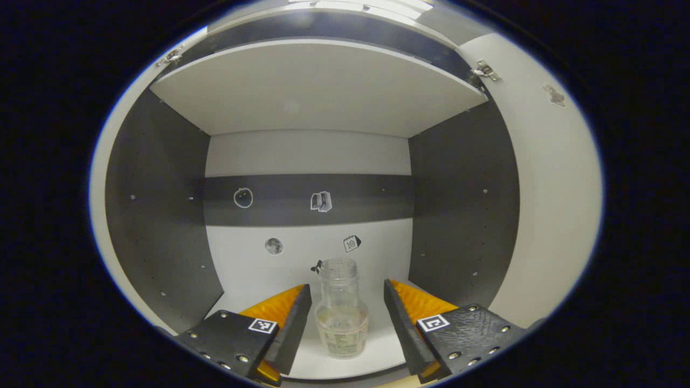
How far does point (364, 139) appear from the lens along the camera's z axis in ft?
1.270

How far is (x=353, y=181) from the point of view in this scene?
379 millimetres

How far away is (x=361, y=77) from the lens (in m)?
0.176

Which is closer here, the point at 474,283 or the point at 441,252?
the point at 474,283

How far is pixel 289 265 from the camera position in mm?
343

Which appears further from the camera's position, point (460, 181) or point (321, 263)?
point (321, 263)

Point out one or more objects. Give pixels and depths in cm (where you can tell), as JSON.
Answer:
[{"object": "white shelf", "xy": [318, 91], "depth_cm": 21.1}, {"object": "bottle", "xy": [341, 310]}, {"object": "cabinet", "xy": [161, 215]}]

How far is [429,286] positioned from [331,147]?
17.41 inches

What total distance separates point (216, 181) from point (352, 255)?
365mm

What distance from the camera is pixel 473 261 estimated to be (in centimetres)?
22.0

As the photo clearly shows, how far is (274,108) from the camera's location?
0.803 ft

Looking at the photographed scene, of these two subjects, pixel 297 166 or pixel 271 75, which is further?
pixel 297 166

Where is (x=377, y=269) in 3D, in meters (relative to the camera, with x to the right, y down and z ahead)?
(0.081, 0.206, 0.391)

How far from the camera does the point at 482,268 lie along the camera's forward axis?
0.644ft

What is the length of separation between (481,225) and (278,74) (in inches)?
15.38

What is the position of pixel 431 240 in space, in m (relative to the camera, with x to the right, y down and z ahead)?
(0.194, 0.111, 0.343)

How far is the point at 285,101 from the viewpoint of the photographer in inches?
8.95

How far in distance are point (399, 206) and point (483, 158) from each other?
0.782 feet
